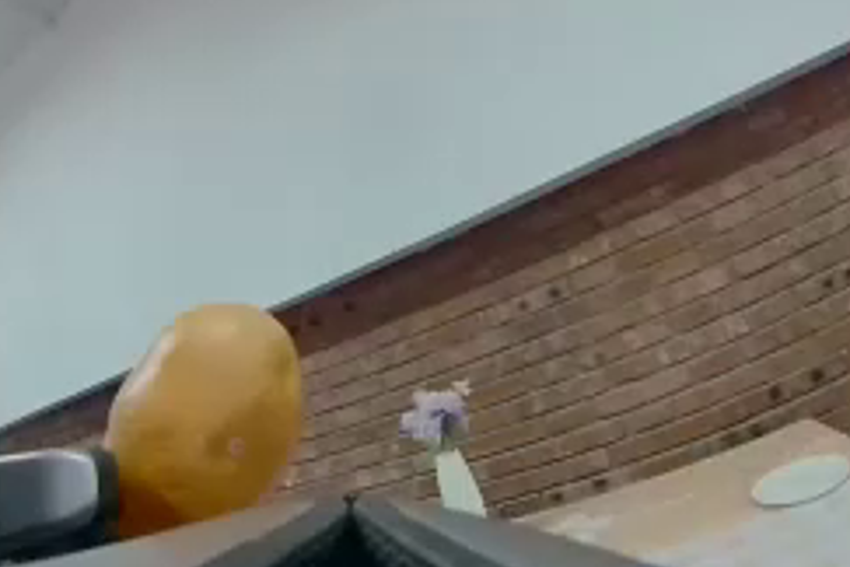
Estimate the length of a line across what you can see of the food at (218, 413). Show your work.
Actual span: about 7.0 cm
Edge pixels: (107, 431), (301, 400)
Apparent span = sqrt((301 - 107)^2 + (431 - 400)^2) = 196 px
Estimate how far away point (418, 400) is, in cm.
101.1
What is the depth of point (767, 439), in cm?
85.3
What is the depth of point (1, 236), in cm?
215.3
